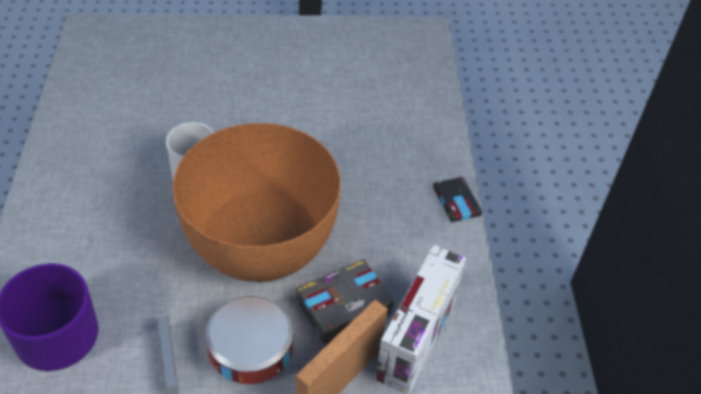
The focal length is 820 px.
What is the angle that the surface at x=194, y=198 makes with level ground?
72°
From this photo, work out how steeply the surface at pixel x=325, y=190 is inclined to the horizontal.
76°
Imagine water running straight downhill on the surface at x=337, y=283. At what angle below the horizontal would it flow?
0°
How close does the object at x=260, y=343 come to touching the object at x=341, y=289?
1.0 inches
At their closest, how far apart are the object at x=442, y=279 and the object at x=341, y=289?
0.7 inches
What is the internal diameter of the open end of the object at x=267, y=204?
6.7 inches
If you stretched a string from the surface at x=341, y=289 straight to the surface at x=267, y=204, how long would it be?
6.2 inches
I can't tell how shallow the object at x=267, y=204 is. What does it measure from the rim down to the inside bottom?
3.6 inches
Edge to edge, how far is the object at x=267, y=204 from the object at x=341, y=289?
0.7 inches
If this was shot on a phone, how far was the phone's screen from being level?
41°
